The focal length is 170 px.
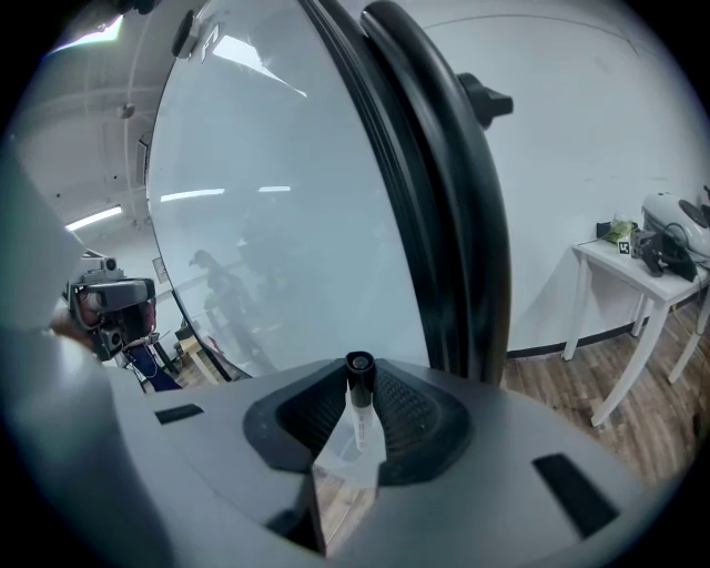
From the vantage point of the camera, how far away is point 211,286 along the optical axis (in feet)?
0.715

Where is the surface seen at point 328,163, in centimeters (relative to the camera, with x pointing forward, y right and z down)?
(7.2, -1.5, -5.8)

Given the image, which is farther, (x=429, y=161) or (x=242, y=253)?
(x=242, y=253)

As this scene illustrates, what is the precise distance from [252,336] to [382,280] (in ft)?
0.702

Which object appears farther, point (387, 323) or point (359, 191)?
point (387, 323)

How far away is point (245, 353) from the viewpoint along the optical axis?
26.3 cm

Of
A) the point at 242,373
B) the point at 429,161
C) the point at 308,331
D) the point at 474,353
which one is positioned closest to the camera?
the point at 429,161

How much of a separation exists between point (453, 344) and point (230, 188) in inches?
7.79

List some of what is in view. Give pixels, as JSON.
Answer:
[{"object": "white marker", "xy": [359, 413]}]

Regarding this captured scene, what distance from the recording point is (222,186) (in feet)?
0.385

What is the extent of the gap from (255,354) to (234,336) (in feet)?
0.206

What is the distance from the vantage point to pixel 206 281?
22.0 centimetres

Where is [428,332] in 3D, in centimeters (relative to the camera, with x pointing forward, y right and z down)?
(8.1, 3.7, 2.7)

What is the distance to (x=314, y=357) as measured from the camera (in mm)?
147

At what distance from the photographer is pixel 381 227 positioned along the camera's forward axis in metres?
0.075

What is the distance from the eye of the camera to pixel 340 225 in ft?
0.274

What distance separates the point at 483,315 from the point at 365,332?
0.222 ft

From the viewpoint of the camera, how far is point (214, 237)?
15.6cm
